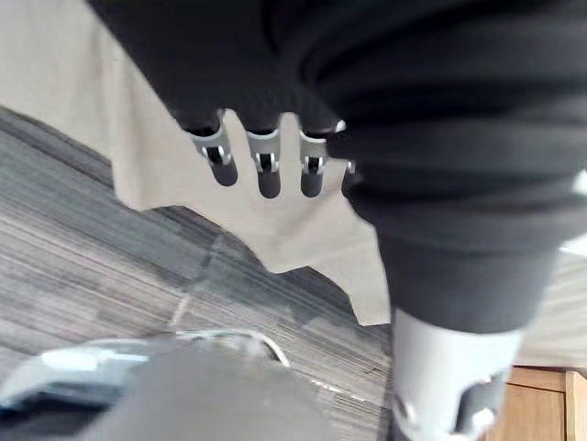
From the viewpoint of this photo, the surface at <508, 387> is 24.8 inches away.
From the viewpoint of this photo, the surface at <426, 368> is 2.6 inches away.
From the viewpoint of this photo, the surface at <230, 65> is 3.0 inches away.
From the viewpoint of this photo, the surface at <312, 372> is 26.0 inches away.
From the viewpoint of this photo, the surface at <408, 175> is 2.2 inches away.
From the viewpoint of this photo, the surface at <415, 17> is 1.7 inches away.
